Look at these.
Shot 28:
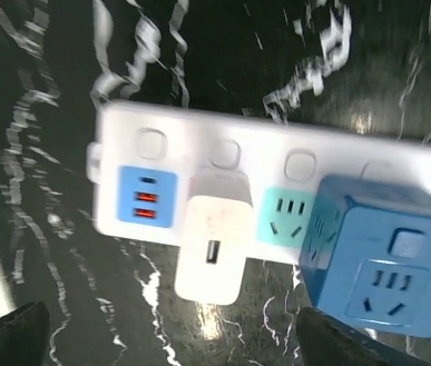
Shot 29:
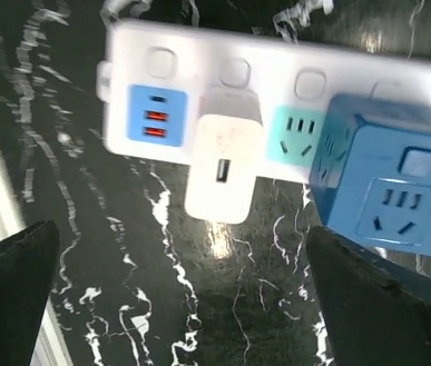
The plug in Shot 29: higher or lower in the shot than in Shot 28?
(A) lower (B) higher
B

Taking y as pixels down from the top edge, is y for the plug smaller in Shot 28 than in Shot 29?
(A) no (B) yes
A

